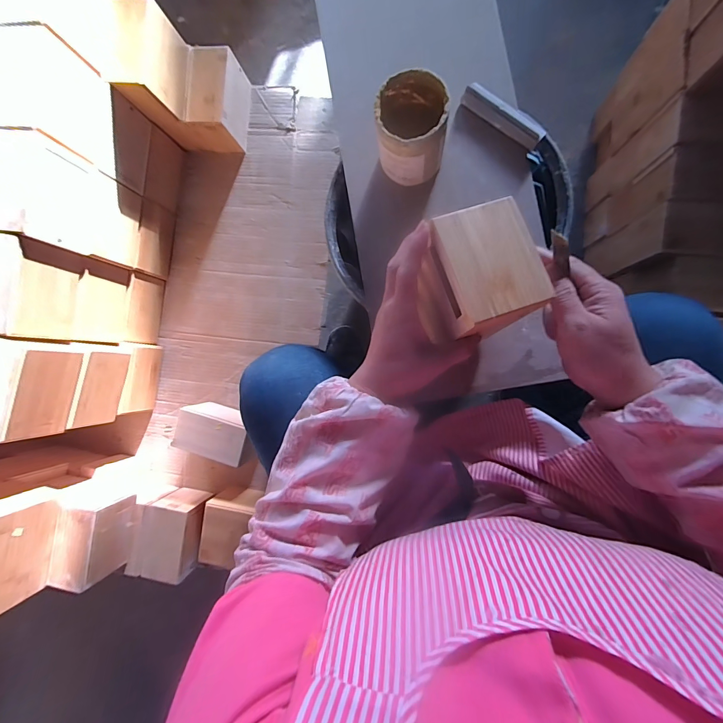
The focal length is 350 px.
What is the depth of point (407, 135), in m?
0.38
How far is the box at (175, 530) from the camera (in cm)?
73.7
